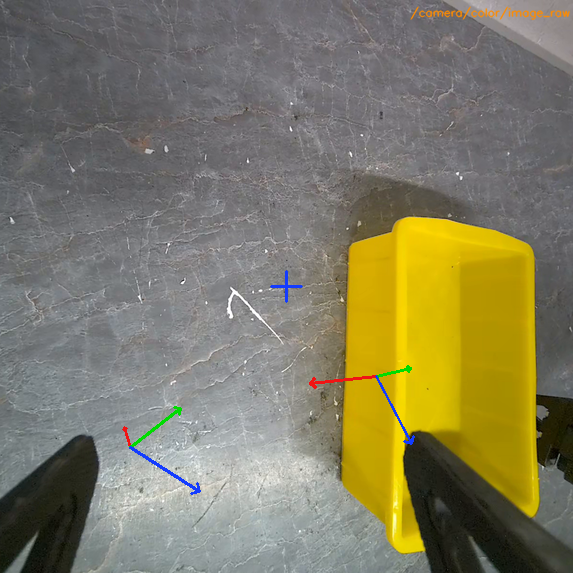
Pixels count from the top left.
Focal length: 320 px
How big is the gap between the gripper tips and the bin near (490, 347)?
13.9 inches.
